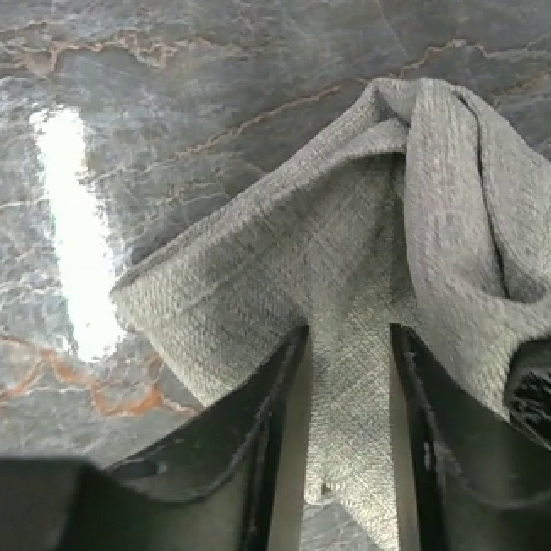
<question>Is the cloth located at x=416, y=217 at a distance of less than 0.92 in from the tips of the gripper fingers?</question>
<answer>nope</answer>
